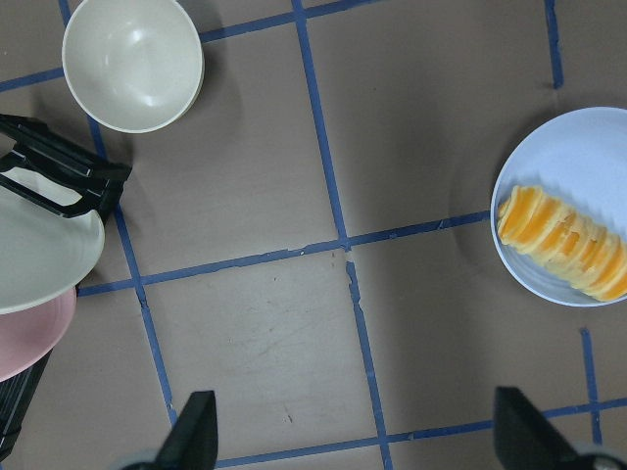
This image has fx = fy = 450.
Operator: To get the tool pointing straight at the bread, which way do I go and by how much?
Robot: right by 20.5cm and up by 3.3cm
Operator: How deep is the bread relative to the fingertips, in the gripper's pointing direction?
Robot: roughly 28.3cm
